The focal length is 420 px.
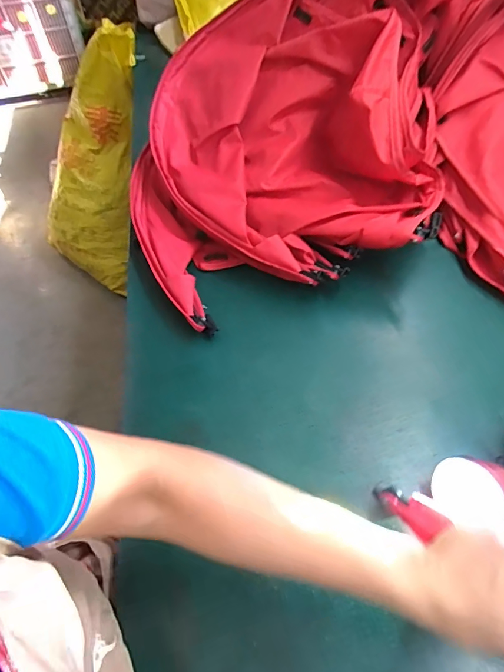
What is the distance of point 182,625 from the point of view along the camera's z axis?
40.3 cm

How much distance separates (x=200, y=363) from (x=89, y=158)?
118.0 cm

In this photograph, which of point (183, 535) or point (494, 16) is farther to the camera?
point (494, 16)

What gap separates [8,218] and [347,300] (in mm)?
1983

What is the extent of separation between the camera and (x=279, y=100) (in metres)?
0.703

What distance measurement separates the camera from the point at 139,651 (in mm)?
392

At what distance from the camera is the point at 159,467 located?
31.9 centimetres

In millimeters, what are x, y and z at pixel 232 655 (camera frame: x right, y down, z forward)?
(-18, 292, 382)

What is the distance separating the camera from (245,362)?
57.9 centimetres

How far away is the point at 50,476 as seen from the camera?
0.835 feet

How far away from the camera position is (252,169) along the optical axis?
70.0cm

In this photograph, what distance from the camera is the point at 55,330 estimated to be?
1593mm

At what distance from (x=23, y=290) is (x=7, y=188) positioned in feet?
2.670

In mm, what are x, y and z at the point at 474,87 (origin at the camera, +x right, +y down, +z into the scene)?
(357, -398, 669)

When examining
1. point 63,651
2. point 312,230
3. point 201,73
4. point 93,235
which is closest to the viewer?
point 63,651

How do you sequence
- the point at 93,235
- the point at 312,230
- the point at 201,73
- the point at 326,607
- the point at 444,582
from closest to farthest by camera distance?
the point at 444,582
the point at 326,607
the point at 312,230
the point at 201,73
the point at 93,235

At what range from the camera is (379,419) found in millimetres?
508

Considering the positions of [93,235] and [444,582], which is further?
[93,235]

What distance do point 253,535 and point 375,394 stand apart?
270 mm

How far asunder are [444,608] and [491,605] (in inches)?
1.19

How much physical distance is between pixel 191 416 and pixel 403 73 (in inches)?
24.26

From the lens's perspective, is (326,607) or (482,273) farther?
(482,273)

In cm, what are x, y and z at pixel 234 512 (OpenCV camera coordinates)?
(-1.4, 13.6, 32.3)
